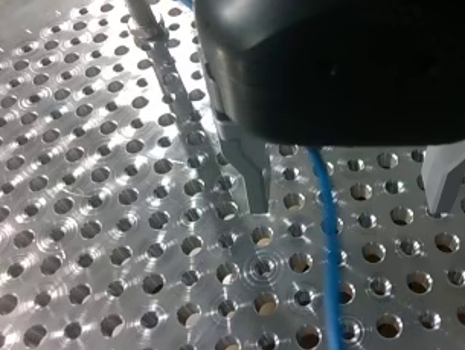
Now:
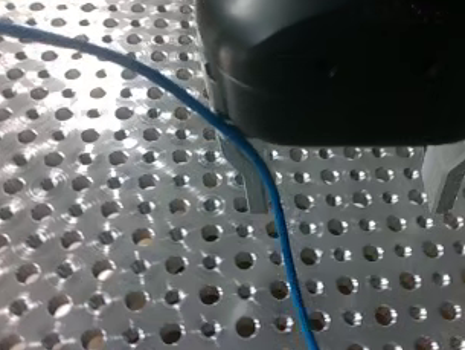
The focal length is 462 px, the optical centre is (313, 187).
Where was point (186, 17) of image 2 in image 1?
out of view
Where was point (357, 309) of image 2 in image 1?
out of view
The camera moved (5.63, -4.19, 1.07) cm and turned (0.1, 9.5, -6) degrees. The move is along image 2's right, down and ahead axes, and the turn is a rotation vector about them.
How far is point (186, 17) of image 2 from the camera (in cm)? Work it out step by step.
In image 1: out of view, so can't triangulate
Depth ≈ 28.1 cm
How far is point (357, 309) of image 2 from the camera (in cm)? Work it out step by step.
In image 1: out of view, so can't triangulate
Depth ≈ 19.2 cm
